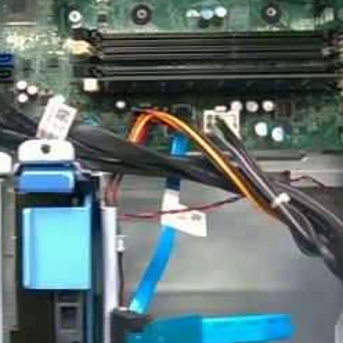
Seen from the camera, point (x=20, y=179) lies at a depth of 17cm.
The camera is separated from the disk at (x=57, y=249) by 17cm.
Between point (x=13, y=49) and point (x=47, y=141), the object deeper in the scene is point (x=13, y=49).
